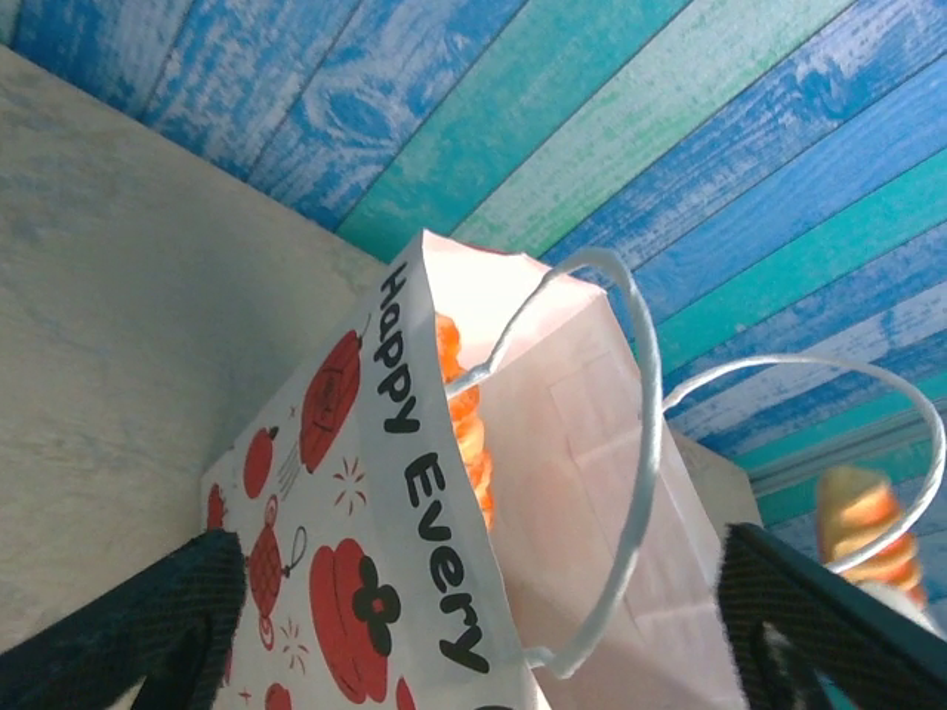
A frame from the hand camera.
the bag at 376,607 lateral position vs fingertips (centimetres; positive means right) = -3.5
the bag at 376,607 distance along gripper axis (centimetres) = 6.5
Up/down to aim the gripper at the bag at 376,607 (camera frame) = down
